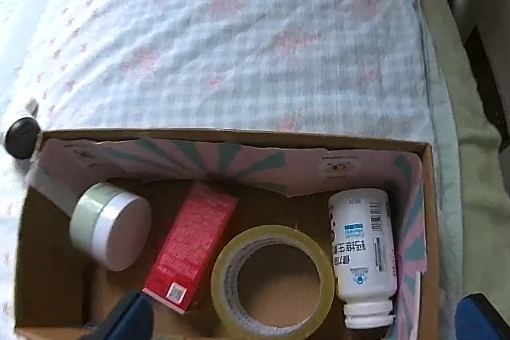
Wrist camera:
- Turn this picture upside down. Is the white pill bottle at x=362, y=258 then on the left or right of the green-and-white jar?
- Left.
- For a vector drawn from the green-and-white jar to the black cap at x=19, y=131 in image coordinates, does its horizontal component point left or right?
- Left.
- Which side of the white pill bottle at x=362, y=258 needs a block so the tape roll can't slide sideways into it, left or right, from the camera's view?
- Left.
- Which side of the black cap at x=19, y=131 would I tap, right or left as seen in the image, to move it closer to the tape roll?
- Left.
